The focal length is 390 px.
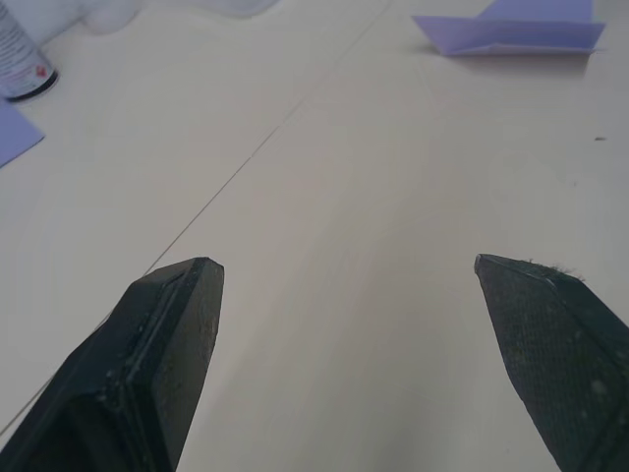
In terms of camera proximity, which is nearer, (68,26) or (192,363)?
(192,363)

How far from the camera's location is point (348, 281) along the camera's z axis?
22.2 cm

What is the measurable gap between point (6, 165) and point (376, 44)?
14.56 inches

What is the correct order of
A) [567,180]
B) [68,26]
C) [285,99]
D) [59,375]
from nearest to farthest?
[59,375]
[567,180]
[285,99]
[68,26]

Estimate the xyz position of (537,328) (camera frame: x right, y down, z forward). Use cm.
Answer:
(4.3, 1.8, 7.4)

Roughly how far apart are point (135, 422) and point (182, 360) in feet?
0.043

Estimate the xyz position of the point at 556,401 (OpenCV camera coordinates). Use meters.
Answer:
(0.044, 0.030, 0.069)

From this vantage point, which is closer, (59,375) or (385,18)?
(59,375)

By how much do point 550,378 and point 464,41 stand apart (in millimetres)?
325

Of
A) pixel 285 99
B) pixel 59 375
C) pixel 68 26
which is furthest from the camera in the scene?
pixel 68 26

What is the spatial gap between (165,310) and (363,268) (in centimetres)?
16.9

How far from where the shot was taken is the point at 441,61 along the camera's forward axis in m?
0.340

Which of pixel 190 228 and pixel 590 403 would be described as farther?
pixel 190 228

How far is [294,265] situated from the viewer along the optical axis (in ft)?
0.784

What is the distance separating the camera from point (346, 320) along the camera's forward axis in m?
0.204

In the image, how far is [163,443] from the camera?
0.201ft

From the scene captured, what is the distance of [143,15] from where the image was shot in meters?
0.499

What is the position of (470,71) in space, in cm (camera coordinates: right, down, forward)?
(13.2, -13.9, 32.6)

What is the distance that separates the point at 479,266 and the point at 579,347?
0.039m

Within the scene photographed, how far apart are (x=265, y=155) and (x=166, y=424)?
263mm

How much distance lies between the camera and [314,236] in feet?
0.824

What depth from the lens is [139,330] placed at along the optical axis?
6.1cm

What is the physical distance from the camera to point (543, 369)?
2.85 inches
